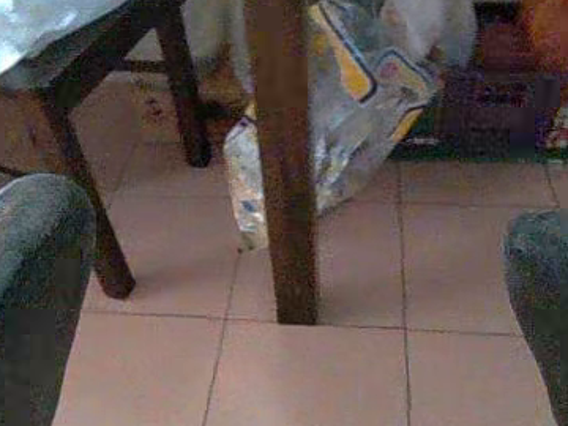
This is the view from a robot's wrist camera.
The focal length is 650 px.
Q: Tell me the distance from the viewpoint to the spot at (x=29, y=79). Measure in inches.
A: 29.6
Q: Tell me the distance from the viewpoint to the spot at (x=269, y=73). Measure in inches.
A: 25.6
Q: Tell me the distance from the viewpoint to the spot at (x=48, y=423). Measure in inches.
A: 3.4
